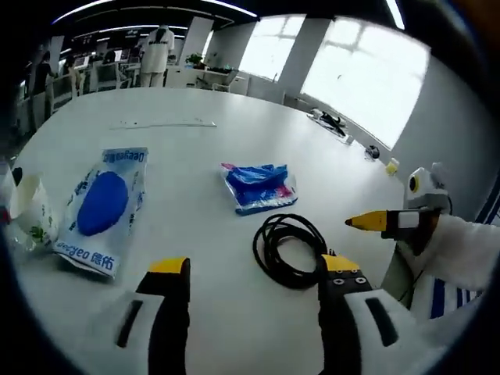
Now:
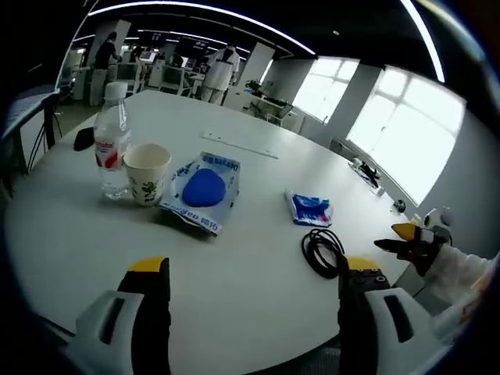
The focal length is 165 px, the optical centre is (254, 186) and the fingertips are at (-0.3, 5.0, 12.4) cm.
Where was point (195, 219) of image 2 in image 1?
[85, 259]
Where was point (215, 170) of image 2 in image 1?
[116, 170]
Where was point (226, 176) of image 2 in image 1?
[128, 174]
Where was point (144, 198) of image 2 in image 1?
[43, 243]
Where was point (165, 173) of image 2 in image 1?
[43, 207]
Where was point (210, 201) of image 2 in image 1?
[107, 220]
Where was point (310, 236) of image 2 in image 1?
[264, 230]
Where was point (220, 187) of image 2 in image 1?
[121, 193]
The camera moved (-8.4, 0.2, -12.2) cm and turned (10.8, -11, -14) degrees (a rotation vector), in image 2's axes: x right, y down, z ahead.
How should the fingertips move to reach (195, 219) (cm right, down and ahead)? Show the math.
Match in image 1: (85, 259)
Lens distortion: too large to triangulate
Depth by eye ~ 22.6 cm
Right of the camera ~ -8.6 cm
Down from the camera ~ 4.8 cm
From the fingertips = (right, down, depth) - fingertips = (-8.6, 4.8, 22.6) - (-0.3, 5.0, 12.4) = (-8.3, -0.2, 10.2) cm
Between the fingers? no
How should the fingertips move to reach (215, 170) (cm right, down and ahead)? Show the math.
Match in image 1: (116, 170)
Lens distortion: too large to triangulate
Depth by eye ~ 35.9 cm
Right of the camera ~ -8.8 cm
Down from the camera ~ -3.5 cm
From the fingertips = (right, down, depth) - fingertips = (-8.8, -3.5, 35.9) - (-0.3, 5.0, 12.4) = (-8.5, -8.5, 23.5) cm
Between the fingers? no
